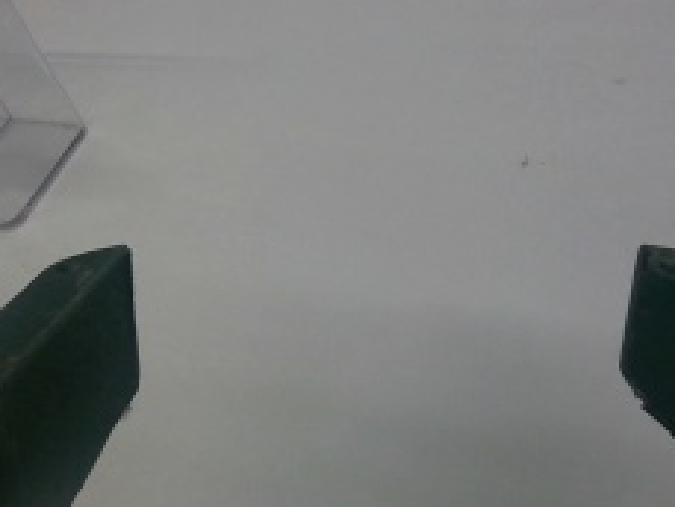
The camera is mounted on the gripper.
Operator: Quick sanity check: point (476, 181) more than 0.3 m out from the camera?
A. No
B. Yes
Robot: A
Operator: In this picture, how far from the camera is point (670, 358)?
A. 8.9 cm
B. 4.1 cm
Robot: A
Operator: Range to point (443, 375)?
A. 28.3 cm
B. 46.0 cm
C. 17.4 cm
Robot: C
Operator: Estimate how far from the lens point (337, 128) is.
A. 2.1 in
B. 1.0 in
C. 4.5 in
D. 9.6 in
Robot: D
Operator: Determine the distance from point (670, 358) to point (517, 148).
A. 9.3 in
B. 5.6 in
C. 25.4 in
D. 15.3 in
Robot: B
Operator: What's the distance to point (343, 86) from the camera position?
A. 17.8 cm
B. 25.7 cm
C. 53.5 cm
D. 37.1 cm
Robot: B
